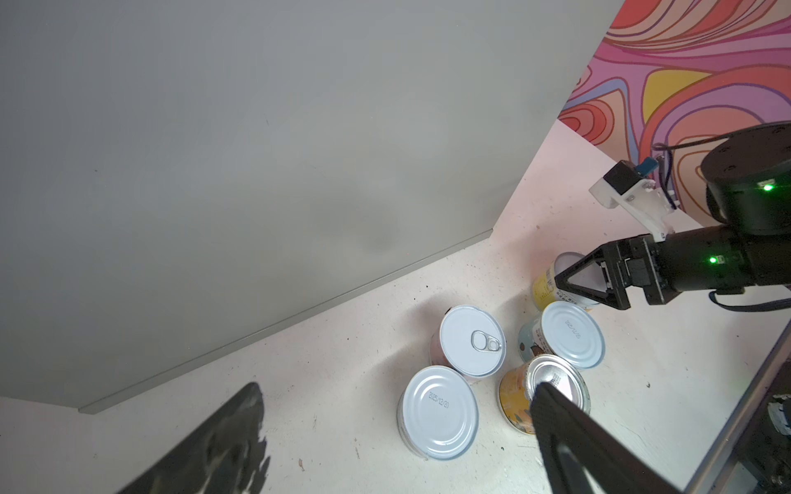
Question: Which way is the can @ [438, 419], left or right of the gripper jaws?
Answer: My answer: right.

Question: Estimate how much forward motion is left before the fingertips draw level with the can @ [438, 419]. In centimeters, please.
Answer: 10.2 centimeters ahead.

